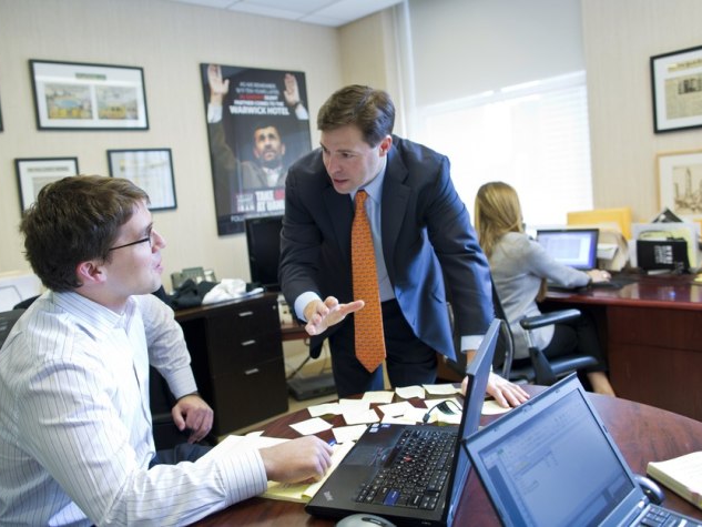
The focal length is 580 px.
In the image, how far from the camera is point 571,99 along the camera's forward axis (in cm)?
372

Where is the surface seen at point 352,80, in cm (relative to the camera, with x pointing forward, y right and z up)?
(484, 1, 154)

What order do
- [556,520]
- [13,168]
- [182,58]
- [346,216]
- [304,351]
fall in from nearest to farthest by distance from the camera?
[556,520] → [346,216] → [13,168] → [182,58] → [304,351]

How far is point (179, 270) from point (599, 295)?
8.67 ft

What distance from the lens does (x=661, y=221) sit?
10.2ft

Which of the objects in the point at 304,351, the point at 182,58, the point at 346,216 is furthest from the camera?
the point at 304,351

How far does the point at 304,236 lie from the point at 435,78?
9.64 feet

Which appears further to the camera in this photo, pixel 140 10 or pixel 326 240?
pixel 140 10

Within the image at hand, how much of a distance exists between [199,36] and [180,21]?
0.16 metres

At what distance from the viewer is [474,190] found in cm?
437

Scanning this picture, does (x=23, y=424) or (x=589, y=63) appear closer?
(x=23, y=424)

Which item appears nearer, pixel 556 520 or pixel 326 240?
pixel 556 520

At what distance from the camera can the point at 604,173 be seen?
341 cm

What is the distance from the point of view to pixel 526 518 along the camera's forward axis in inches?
28.6

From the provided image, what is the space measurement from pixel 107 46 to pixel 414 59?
2238 mm

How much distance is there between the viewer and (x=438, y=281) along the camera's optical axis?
1883mm

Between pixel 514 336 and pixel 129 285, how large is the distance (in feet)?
6.03

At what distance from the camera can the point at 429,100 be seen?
4.47m

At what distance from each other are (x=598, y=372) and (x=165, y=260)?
2.71m

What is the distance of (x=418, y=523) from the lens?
904mm

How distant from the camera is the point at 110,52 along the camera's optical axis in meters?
3.60

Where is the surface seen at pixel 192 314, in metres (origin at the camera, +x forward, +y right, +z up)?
(3.22, -0.89, -0.29)

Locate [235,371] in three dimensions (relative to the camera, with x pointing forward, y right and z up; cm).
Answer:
(345, -70, -65)
